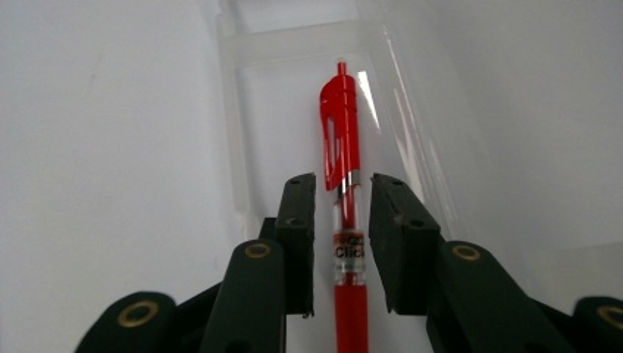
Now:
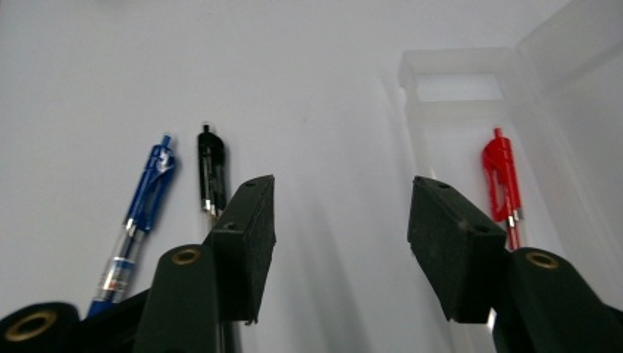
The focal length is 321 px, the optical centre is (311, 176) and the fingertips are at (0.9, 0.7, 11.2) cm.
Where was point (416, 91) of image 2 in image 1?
[240, 16]
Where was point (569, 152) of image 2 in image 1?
[420, 85]
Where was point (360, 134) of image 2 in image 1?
[166, 88]
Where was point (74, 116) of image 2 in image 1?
out of view
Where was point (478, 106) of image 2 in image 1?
[322, 32]
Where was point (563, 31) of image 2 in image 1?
out of view
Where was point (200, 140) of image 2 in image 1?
out of view
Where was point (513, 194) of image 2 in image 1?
[349, 152]
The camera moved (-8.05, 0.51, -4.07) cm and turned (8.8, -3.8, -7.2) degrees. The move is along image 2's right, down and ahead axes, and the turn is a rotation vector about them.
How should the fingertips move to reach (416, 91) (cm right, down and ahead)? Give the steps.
Same point in image 1: (240, 16)
Lens distortion: small
Without the rotation = (240, 16) rotated by (-8.8, 3.8, 7.2) degrees = (282, 69)
Parallax in x = 282 - 416 = -134 px
Pixels from centre = 282 - 311 = -29 px
Depth = (focal length * move right - pixels from centre * move ahead) / parallax = (321 * (-8.05) - (-29) * (-4.07)) / (-134) = (-2584.05 - 118.03) / (-134) = -2702.08 / (-134) = 20.2 cm
Right of the camera = (x - centre x) * depth / focal length = (416 - 311) * 20.2 / 321 = 6.6 cm
Down from the camera = (y - centre y) * depth / focal length = (91 - 176) * 20.2 / 321 = -5.3 cm
Offset = (right, down, depth) - fingertips = (6.6, -5.3, 20.2) - (0.9, 0.7, 11.2) = (5.7, -6.0, 9.0) cm
Between the fingers? no
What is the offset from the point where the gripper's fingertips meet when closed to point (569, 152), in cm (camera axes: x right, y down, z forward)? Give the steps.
Same point in image 1: (420, 85)
Lens distortion: small
Without the rotation = (420, 85) rotated by (-8.8, 3.8, 7.2) degrees = (448, 150)
Parallax in x = 448 - 569 = -121 px
Pixels from centre = 448 - 311 = 137 px
Depth = (focal length * move right - pixels from centre * move ahead) / parallax = (321 * (-8.05) - 137 * (-4.07)) / (-121) = (-2584.05 - (-557.59)) / (-121) = -2026.46 / (-121) = 16.7 cm
Right of the camera ≈ 13.6 cm
Down from the camera ≈ -1.3 cm
Offset = (right, down, depth) - fingertips = (13.6, -1.3, 16.7) - (0.9, 0.7, 11.2) = (12.7, -2.0, 5.5) cm
Between the fingers? no
